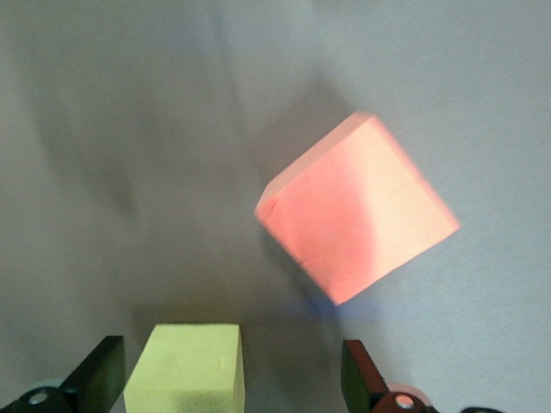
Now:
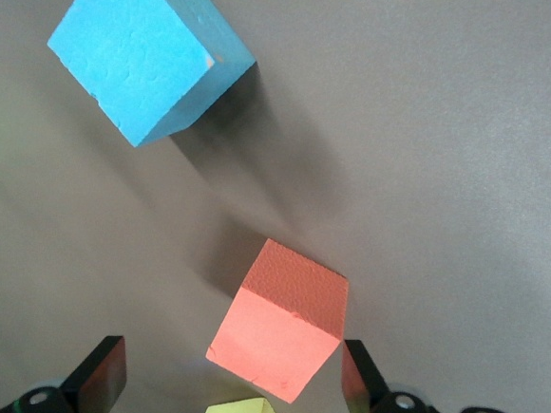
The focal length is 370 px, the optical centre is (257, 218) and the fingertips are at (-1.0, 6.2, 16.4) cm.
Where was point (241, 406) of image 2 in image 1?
[207, 330]
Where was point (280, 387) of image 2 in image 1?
[340, 279]
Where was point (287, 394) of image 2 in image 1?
[340, 291]
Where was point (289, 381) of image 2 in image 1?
[356, 274]
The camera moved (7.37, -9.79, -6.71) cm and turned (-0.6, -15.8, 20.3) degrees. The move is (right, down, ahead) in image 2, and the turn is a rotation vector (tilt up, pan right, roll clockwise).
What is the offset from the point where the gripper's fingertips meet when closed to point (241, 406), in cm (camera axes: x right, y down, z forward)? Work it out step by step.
Same point in image 1: (207, 330)
Lens distortion: small
Without the rotation = (207, 330) rotated by (0.6, 15.8, -20.3) degrees = (350, 320)
Disparity in x = 350 - 241 = 109 px
Pixels from centre = 350 - 257 = 93 px
Depth = (focal length · move right - pixels from centre · move ahead) / disparity = (370 · 7.37 - 93 · (-6.71)) / 109 = (2726.9 - (-624.03)) / 109 = 3350.93 / 109 = 30.7 cm
Right of the camera ≈ -1.3 cm
Down from the camera ≈ 15.8 cm
Offset = (right, down, depth) - fingertips = (-1.3, 15.8, 30.7) - (-1.0, 6.2, 16.4) = (-0.3, 9.6, 14.3) cm
If I closed now, would that point be between the fingertips? no
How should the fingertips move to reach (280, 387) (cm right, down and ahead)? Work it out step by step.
Same point in image 1: (340, 279)
Lens distortion: small
Without the rotation = (340, 279) rotated by (0.6, 15.8, -20.3) degrees = (473, 226)
Disparity in x = 473 - 280 = 193 px
Pixels from centre = 473 - 257 = 216 px
Depth = (focal length · move right - pixels from centre · move ahead) / disparity = (370 · 7.37 - 216 · (-6.71)) / 193 = (2726.9 - (-1449.36)) / 193 = 4176.26 / 193 = 21.6 cm
Right of the camera = (x - centre x) · depth / focal length = (280 - 257) · 21.6 / 370 = 1.3 cm
Down from the camera = (y - centre y) · depth / focal length = (387 - 218) · 21.6 / 370 = 9.9 cm
Offset = (right, down, depth) - fingertips = (1.3, 9.9, 21.6) - (-1.0, 6.2, 16.4) = (2.3, 3.7, 5.2) cm
If I closed now, would that point be between the fingertips? no
